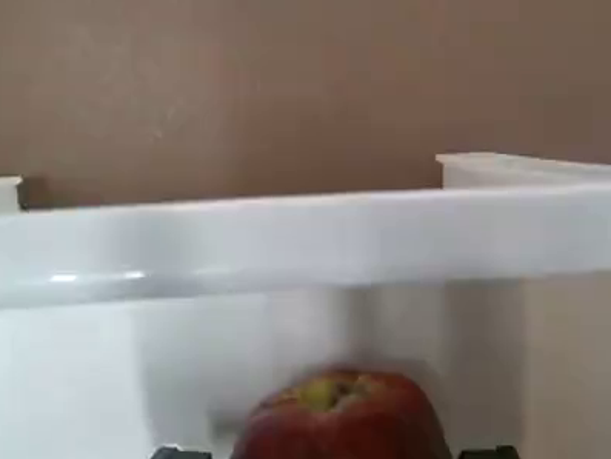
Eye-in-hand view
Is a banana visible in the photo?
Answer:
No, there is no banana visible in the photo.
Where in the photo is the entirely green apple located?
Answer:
The apple at the bottom of the photo is not entirely green, as it is mostly red with a yellowish-green patch near its stem.
Which has more distance from the camera: the spot located at [371, 230] or the surface at [373, 128]?
Answer:
surface at [373, 128]
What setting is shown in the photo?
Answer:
The setting shows a smooth white structure with a raised horizontal edge, in front of a plain brown background.
